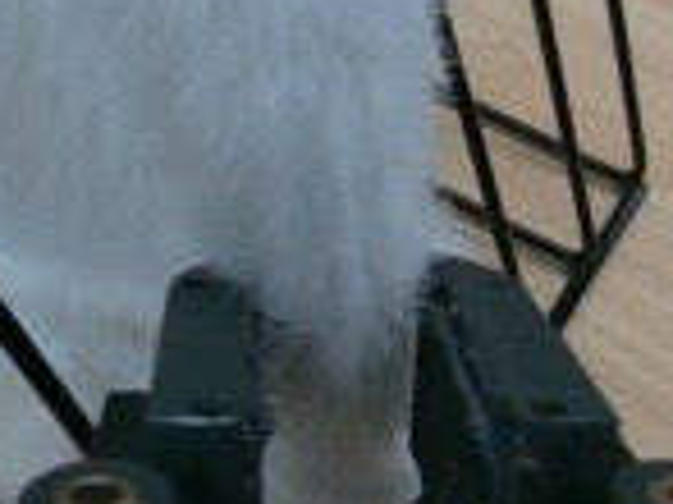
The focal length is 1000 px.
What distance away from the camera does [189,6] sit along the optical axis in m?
0.091

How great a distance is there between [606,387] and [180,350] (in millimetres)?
160

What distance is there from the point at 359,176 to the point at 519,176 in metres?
0.172

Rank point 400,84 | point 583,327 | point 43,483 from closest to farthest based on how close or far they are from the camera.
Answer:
point 43,483 → point 400,84 → point 583,327

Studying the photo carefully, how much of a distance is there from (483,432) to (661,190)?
196mm

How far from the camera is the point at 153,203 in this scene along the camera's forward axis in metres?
0.109

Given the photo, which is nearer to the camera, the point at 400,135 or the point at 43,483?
the point at 43,483

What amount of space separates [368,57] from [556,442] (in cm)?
3.7

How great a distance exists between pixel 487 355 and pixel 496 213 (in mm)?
136

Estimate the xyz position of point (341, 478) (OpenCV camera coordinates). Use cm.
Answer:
(0.0, 2.6, 11.5)

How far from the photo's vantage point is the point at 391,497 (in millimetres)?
119

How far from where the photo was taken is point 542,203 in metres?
0.255

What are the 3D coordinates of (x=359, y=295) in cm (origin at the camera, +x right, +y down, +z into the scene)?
(0.2, 0.4, 9.7)

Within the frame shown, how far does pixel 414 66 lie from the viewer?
91 mm

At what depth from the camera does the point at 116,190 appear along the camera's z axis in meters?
0.113

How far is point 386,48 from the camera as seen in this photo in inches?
3.53

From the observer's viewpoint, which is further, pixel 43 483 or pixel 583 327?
pixel 583 327

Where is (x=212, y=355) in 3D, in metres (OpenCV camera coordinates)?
(-0.011, 0.009, 0.085)

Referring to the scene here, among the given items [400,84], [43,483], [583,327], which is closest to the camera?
[43,483]

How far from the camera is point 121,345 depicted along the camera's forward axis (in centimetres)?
13.8

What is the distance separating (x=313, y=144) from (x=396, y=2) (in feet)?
0.047

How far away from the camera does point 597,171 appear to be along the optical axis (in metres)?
0.261
